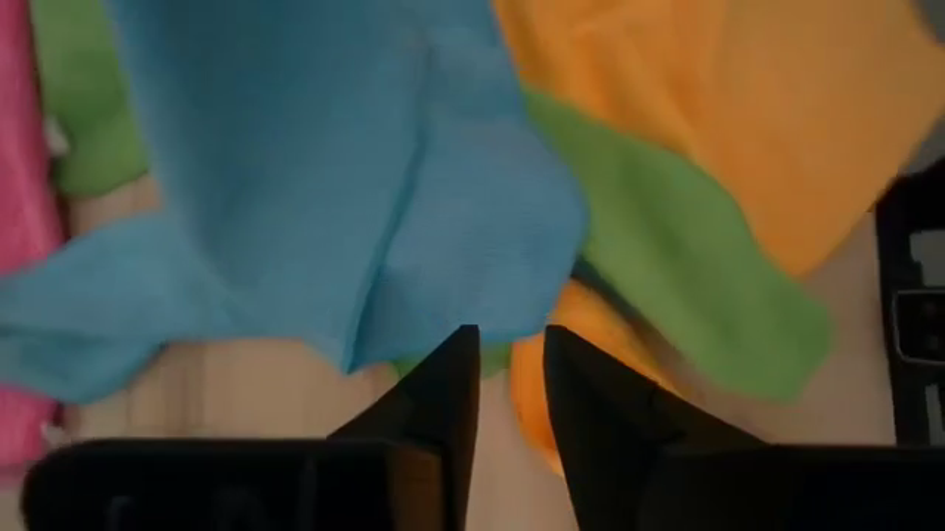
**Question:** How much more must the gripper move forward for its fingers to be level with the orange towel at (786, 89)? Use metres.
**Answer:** The along-axis distance from the fingertips to the orange towel at (786, 89) works out to 0.237 metres.

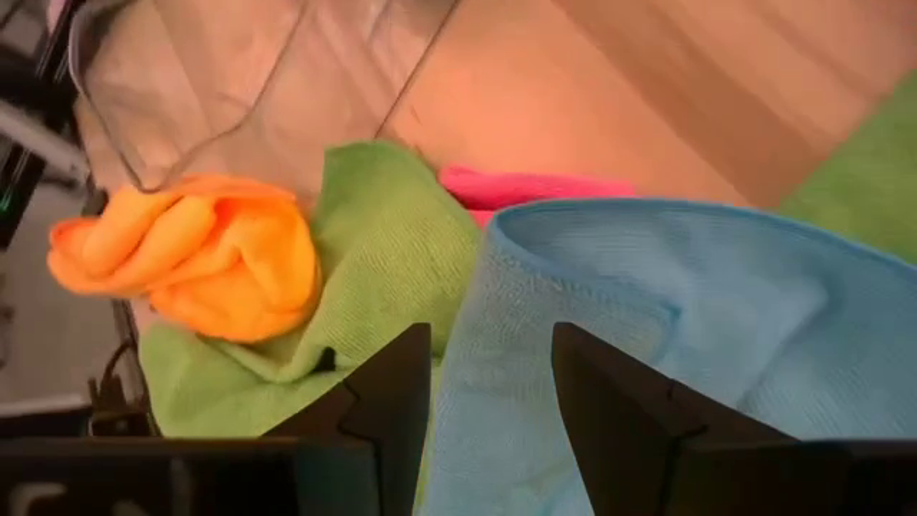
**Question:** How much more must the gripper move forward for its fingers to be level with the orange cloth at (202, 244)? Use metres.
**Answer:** The along-axis distance from the fingertips to the orange cloth at (202, 244) works out to 0.232 metres.

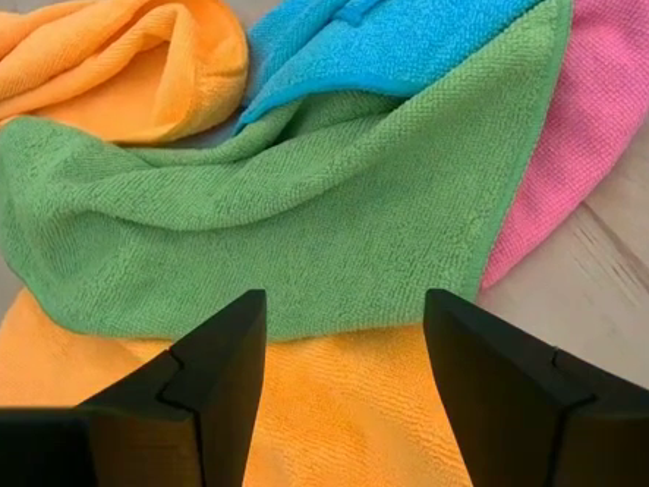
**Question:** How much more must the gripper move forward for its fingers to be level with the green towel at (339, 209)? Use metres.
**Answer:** The along-axis distance from the fingertips to the green towel at (339, 209) works out to 0.110 metres.

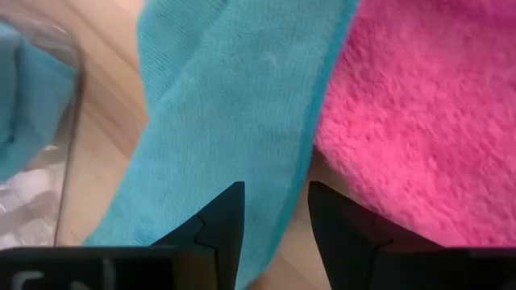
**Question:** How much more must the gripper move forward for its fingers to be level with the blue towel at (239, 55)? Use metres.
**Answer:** The along-axis distance from the fingertips to the blue towel at (239, 55) works out to 0.024 metres.

